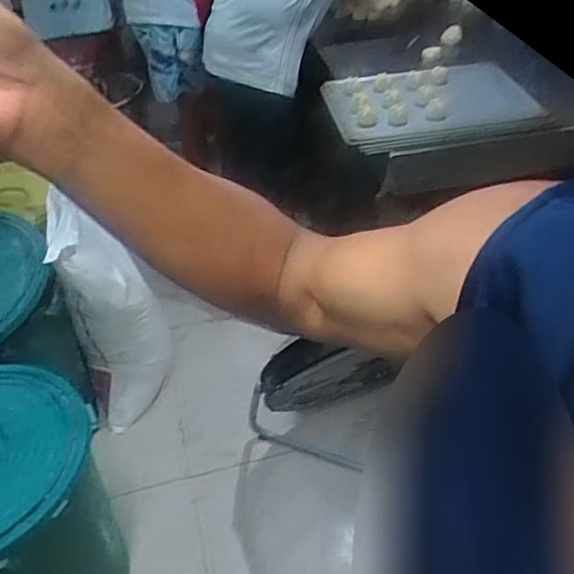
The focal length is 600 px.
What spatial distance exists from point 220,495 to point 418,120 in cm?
102.2

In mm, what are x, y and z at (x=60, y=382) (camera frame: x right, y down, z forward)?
(-446, 188, 1187)

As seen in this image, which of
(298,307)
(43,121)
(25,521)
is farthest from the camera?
(25,521)

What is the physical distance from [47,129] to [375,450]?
1404 millimetres

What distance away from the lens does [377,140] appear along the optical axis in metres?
1.268

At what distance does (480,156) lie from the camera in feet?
4.220

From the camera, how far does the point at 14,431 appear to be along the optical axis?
44.40 inches

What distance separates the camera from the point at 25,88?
308 mm

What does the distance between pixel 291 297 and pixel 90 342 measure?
125.9 cm

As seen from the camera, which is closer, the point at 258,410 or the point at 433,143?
the point at 433,143

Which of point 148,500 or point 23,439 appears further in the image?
point 148,500

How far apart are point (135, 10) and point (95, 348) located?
1.081 m

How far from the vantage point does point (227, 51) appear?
1.539 metres

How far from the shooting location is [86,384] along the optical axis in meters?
1.623

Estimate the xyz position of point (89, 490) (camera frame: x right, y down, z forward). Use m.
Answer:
(-0.430, 0.443, 1.317)

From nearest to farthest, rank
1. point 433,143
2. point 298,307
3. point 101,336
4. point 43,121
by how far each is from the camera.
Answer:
1. point 43,121
2. point 298,307
3. point 433,143
4. point 101,336

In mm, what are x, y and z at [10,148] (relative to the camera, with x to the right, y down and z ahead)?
(-147, -74, 322)

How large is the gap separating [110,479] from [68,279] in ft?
1.961

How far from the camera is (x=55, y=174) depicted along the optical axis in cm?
34.1

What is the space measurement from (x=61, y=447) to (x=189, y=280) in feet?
2.630

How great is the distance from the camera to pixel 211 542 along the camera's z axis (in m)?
1.462

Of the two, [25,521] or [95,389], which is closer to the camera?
[25,521]

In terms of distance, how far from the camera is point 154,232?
0.383 m
